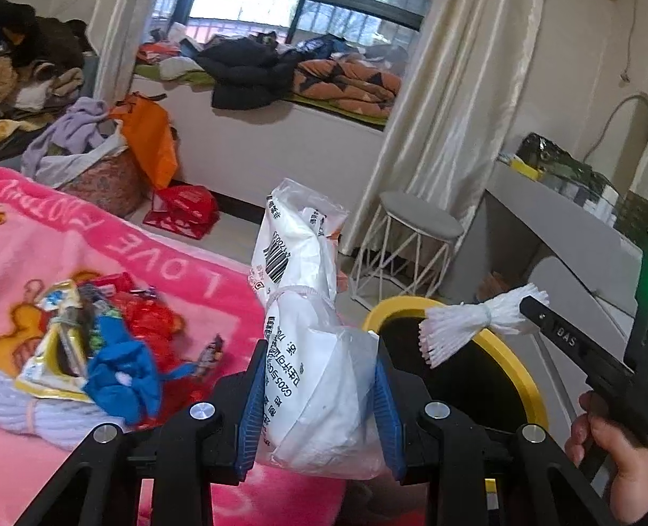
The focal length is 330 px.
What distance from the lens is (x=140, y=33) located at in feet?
4.085

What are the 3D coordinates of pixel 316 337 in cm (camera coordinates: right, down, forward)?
(-0.2, 2.3, 10.2)

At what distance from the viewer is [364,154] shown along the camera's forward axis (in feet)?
4.679

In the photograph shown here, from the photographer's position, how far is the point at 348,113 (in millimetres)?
1347

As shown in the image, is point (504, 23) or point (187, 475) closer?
point (187, 475)

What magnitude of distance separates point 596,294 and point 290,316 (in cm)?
73.0

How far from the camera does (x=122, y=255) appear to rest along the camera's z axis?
1.134 feet

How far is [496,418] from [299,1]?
2.409 metres

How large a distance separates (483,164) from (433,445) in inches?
57.40

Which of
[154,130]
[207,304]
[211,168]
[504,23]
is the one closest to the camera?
[207,304]

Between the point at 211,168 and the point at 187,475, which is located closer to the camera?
the point at 187,475

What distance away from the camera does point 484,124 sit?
46.40 inches

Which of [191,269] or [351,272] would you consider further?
[351,272]

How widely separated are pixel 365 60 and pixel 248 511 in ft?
5.236

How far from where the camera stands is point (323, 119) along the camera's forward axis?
138.9 centimetres

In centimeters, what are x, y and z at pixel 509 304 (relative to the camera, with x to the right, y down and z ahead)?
(17.9, 3.9, 28.0)

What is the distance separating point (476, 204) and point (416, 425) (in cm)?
146.4

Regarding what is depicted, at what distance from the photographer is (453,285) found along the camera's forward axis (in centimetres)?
156.5

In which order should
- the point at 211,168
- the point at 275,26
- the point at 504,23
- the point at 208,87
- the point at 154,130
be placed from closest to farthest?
the point at 504,23 < the point at 154,130 < the point at 208,87 < the point at 211,168 < the point at 275,26

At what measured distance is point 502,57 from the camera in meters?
1.025

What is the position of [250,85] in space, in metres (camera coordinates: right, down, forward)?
(-0.325, -0.805, 1.308)

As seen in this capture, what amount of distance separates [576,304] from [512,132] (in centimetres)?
100.4

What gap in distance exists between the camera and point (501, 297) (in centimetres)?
28.8
